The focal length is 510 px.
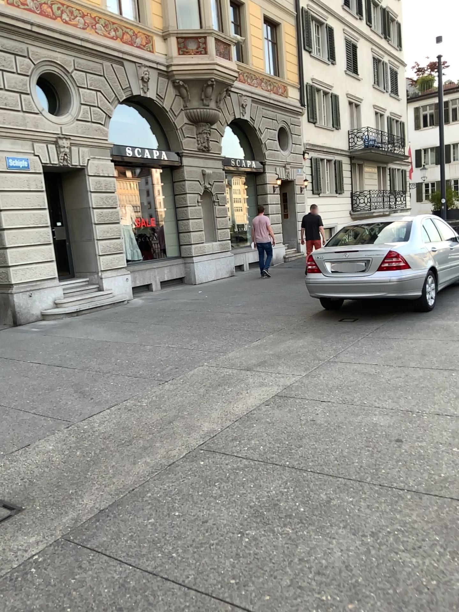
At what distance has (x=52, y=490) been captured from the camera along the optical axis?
311cm

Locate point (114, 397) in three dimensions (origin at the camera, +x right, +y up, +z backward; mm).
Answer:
(-1063, -852, -4672)

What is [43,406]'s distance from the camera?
4.52 m

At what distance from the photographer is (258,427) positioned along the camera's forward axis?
3727 millimetres

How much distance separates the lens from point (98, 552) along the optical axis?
242 cm

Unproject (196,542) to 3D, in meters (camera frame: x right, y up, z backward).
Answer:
(-0.16, -1.13, -2.41)

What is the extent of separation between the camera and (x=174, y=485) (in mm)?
2996

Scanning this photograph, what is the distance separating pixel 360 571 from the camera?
210 cm

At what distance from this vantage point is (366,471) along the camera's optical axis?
293cm

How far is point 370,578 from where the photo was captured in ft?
6.74

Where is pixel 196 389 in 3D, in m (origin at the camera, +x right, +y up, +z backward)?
(-0.32, -0.79, -4.72)

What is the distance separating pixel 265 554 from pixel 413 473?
106cm

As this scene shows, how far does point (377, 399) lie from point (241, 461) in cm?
139

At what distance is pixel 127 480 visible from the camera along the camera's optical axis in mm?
3123

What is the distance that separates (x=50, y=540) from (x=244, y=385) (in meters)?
2.44

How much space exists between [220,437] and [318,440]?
70 centimetres
